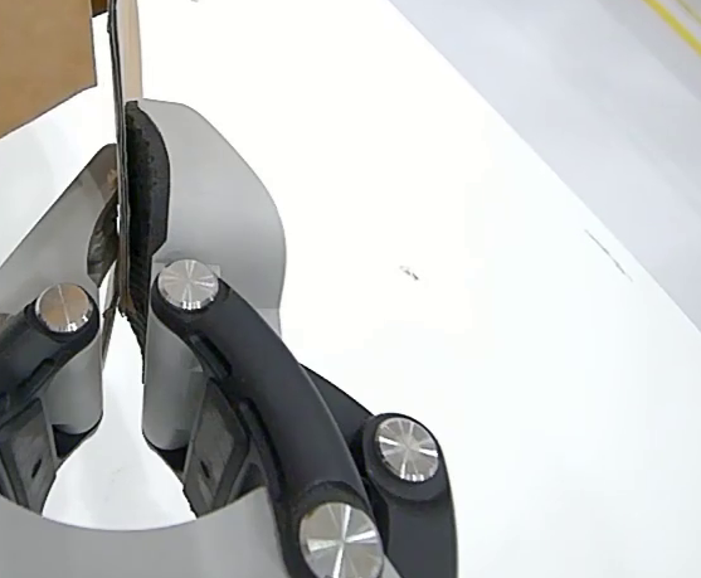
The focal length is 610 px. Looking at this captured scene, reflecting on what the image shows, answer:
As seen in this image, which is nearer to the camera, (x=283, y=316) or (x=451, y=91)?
(x=283, y=316)

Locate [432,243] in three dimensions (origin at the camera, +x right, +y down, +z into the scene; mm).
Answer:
(36, -19, 332)

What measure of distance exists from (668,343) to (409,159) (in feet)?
0.581

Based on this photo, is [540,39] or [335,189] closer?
[335,189]

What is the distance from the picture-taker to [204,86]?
0.929 ft

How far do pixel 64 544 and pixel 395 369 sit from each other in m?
0.235

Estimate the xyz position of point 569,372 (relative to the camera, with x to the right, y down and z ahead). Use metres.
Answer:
(0.099, 0.040, 0.353)

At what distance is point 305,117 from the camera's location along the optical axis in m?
0.313

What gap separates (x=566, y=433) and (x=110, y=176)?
278mm

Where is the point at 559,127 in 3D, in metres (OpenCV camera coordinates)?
(0.535, -0.409, 1.777)

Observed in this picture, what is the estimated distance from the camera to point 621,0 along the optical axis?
2.325 metres

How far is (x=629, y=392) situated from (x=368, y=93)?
0.199 metres

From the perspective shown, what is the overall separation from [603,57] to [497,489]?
2.069m

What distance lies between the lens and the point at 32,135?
0.223 meters

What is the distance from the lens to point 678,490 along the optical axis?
366 millimetres

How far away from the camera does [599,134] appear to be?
1.871 metres

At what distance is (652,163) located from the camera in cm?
195.5

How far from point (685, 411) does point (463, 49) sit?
4.850 feet

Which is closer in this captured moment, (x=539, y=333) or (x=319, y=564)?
(x=319, y=564)

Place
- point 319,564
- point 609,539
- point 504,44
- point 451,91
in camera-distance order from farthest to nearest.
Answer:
1. point 504,44
2. point 451,91
3. point 609,539
4. point 319,564

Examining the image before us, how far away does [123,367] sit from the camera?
0.723 feet

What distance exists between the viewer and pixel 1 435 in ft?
0.232

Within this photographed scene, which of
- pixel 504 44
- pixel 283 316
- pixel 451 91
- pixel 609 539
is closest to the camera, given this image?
pixel 283 316
